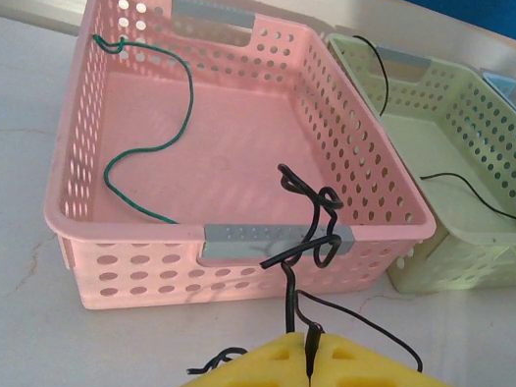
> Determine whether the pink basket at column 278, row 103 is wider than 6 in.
Yes
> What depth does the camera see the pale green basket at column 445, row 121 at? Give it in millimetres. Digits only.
520
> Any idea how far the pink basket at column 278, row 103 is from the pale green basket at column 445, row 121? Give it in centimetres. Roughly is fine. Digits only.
24
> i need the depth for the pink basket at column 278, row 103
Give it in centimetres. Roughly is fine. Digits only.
44
